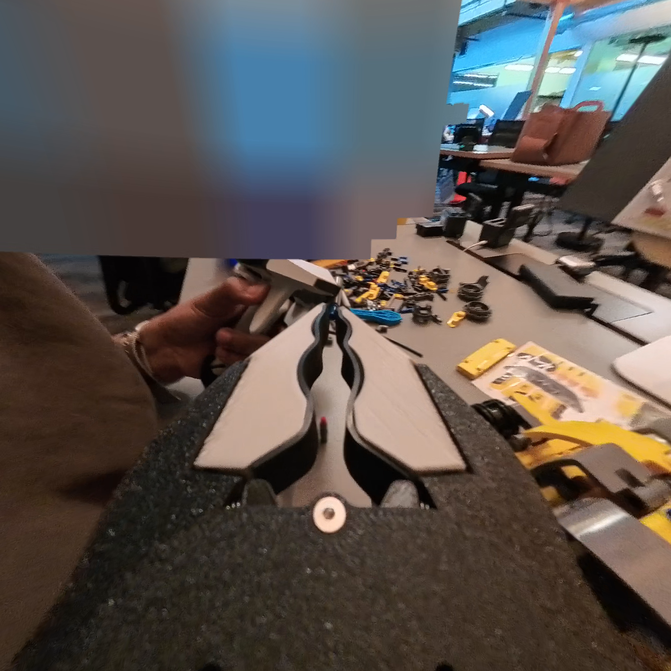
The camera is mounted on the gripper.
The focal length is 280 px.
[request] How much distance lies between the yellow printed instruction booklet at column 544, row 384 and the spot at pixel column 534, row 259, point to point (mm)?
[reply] Roughly 406 mm
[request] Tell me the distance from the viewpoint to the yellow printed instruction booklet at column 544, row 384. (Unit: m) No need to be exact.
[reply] Roughly 0.31 m
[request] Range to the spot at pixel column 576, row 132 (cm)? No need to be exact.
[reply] Roughly 163 cm
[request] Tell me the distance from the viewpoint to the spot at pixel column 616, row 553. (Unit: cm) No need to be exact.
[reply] Roughly 8 cm
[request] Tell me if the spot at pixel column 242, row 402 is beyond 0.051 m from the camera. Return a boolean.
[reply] True
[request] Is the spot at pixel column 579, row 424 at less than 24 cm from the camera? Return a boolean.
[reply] True
